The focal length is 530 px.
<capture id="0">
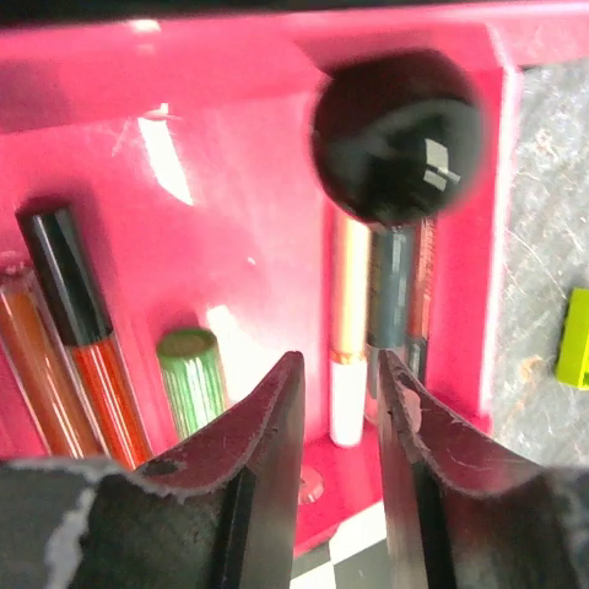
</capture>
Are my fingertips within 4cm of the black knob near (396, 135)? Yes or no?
No.
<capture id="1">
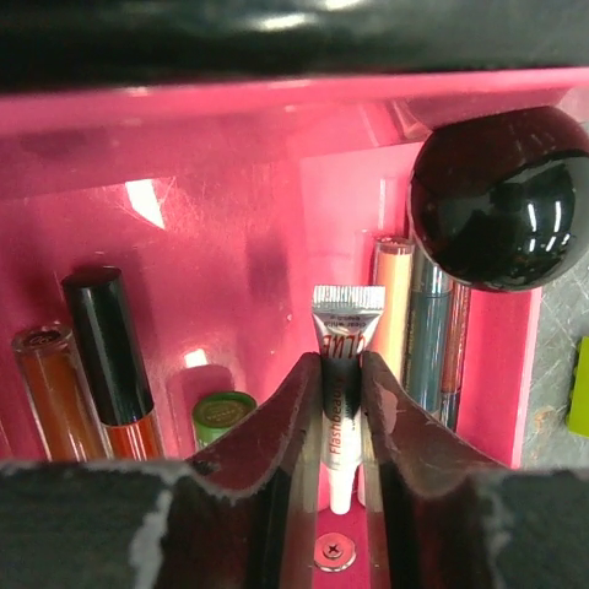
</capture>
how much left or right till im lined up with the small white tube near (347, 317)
0.2cm to the right.
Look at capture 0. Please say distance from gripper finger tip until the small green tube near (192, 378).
4.6cm.
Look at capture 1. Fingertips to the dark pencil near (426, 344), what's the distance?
5.0cm.
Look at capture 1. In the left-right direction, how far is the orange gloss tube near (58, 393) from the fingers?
6.6cm to the left.
